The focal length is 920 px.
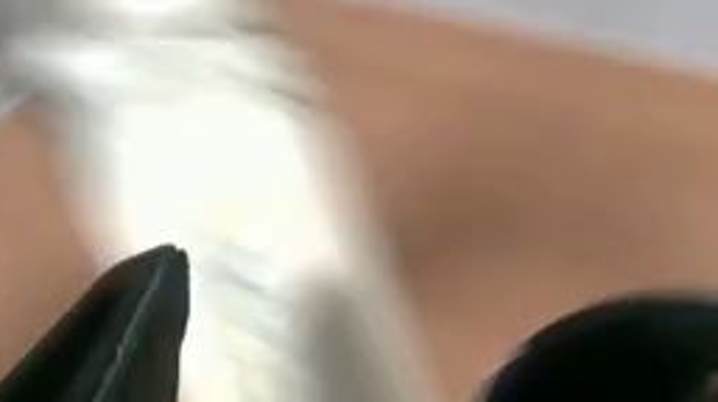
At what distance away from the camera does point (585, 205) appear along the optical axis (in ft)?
2.29

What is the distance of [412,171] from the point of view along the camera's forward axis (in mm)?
802

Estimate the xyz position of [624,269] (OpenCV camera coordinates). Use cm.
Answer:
(18.9, 4.8, 63.0)

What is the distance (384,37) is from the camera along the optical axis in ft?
3.35

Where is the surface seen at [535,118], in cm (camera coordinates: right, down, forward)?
(15.8, -7.3, 81.5)

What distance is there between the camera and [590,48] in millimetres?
876

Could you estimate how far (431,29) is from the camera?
100.9 centimetres

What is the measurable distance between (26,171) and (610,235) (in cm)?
63.5

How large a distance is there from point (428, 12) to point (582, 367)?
2.432 ft

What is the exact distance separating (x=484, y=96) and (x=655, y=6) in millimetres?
175

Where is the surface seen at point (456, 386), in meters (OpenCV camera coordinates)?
(0.064, 0.121, 0.582)

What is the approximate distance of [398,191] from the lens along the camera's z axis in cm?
78.4

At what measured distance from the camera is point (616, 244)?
65.4 cm

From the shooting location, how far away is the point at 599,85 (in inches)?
32.57

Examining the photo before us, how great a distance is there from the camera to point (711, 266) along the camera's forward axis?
0.61 metres
